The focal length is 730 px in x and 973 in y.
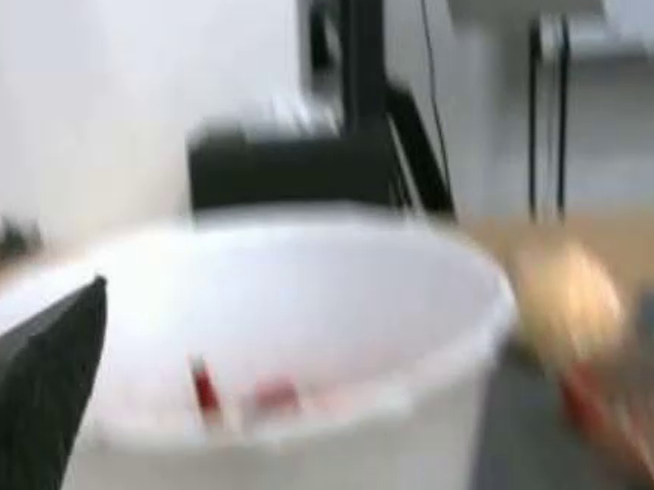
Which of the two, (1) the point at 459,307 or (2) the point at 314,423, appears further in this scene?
(1) the point at 459,307

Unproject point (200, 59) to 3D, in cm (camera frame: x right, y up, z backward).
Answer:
(-14.2, 15.5, -83.7)

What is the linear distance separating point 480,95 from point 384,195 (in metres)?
2.387

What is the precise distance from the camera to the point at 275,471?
9.08 inches

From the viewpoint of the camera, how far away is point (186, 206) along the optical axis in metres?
0.862

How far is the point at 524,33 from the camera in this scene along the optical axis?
2925 millimetres

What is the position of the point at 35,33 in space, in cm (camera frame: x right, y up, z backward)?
(-32.6, 17.6, -83.0)

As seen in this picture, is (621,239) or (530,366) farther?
(621,239)

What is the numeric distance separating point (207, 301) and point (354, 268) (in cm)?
8.7

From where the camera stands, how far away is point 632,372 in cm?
42.7

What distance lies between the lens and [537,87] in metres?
2.897

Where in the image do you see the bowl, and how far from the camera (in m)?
(269,444), 0.226 m

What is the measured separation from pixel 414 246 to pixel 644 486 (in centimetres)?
14.4

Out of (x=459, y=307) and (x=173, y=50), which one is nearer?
(x=459, y=307)

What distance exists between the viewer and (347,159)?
727 mm

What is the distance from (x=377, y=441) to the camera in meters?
0.240

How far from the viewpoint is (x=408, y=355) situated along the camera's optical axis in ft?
1.247

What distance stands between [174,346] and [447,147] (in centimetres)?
271.9
